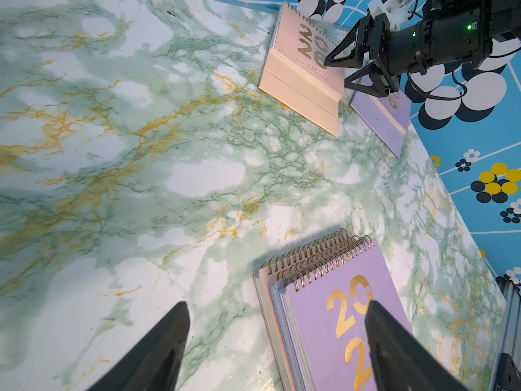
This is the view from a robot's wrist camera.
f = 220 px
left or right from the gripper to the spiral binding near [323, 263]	right
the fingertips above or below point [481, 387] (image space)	above
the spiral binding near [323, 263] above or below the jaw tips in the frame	above
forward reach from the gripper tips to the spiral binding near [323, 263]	4.4 in
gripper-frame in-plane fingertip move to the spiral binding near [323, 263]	2.1 in right, 3.3 in down
